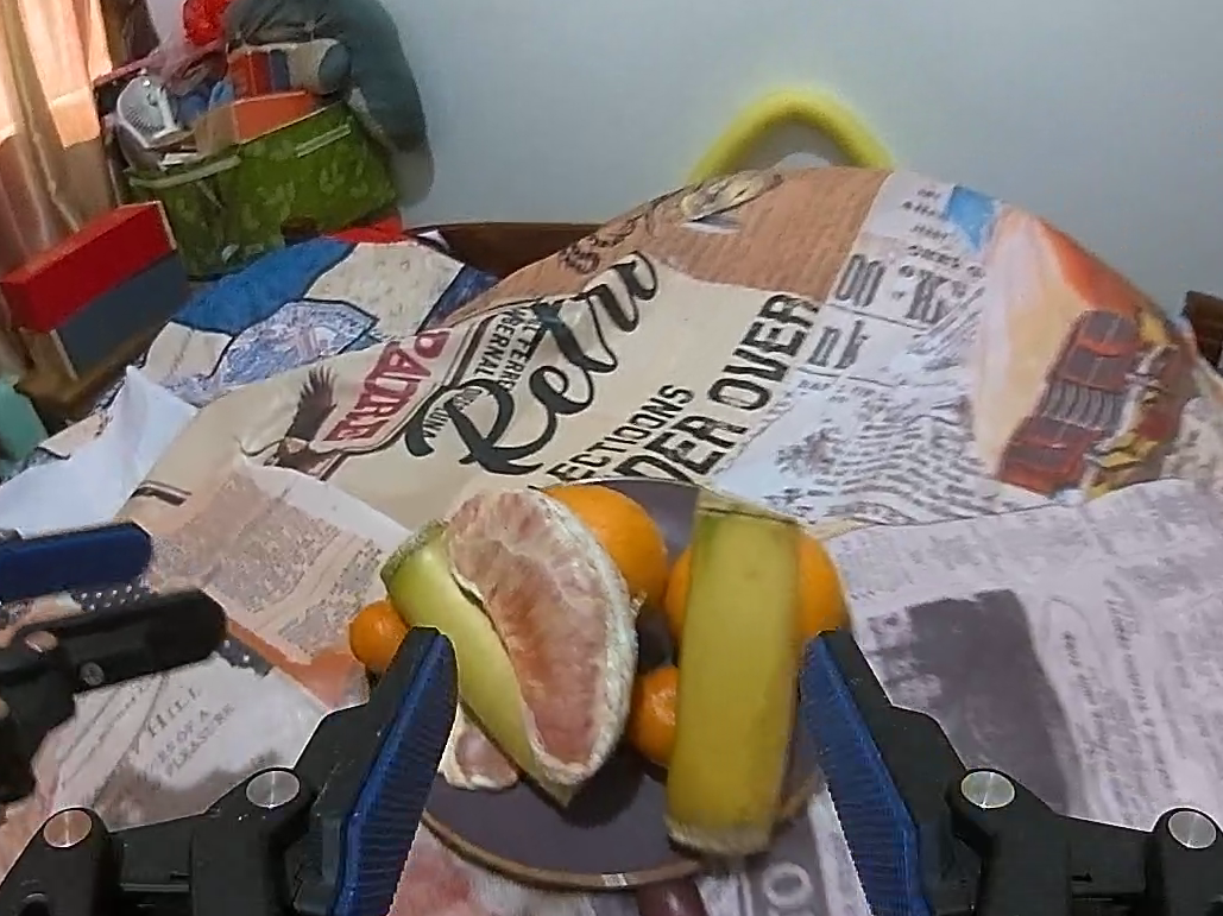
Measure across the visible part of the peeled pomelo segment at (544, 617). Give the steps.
Actual size ≈ 9.8 cm
Endpoints: (525, 490), (571, 787)
Size in pixels = √((571 − 525)² + (787 − 490)²) = 301 px
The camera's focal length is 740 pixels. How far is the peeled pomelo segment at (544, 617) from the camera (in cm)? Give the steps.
Depth = focal length × actual size ÷ size in pixels = 740 × 9.8 ÷ 301 = 24.1 cm
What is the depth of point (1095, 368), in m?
0.441
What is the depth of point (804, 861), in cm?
21.4
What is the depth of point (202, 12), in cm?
146.8
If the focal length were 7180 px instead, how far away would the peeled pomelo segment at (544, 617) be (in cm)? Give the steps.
Depth = focal length × actual size ÷ size in pixels = 7180 × 9.8 ÷ 301 = 233.8 cm
